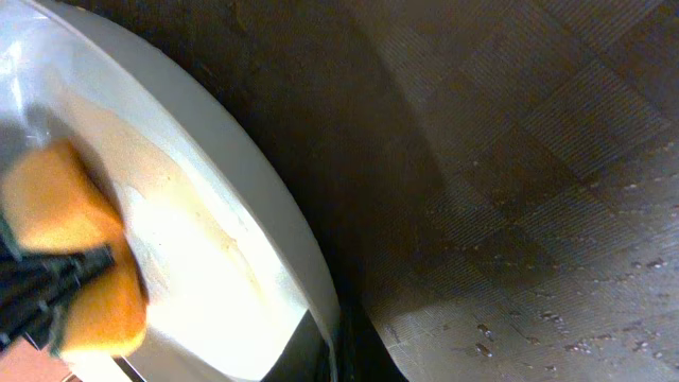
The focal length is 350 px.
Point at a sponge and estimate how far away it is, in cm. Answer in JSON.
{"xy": [62, 219], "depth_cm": 12.9}
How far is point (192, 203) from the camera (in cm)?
10.7
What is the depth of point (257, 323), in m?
0.122
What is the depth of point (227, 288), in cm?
12.1
